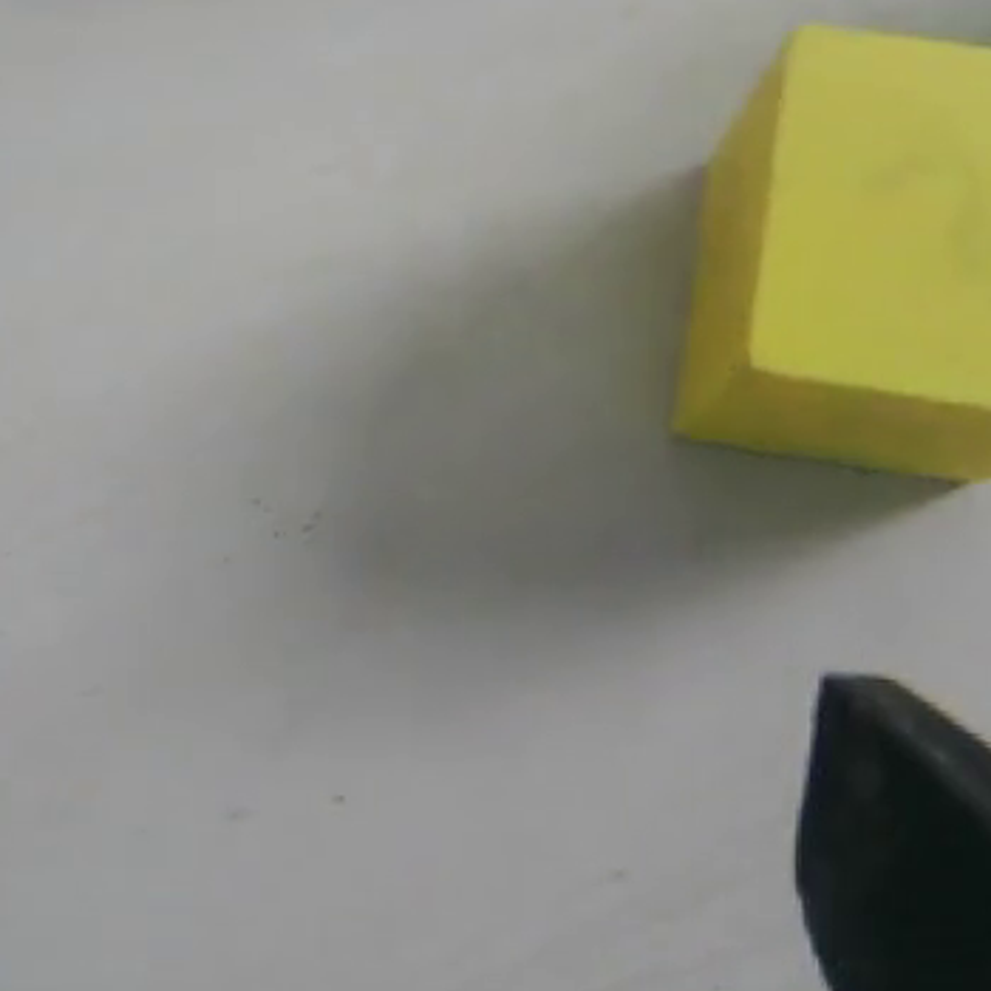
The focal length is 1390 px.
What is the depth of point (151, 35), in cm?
29.8
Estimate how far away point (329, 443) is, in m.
0.278
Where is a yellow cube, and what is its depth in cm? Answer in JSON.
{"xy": [924, 270], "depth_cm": 22.2}
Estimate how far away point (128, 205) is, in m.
0.289
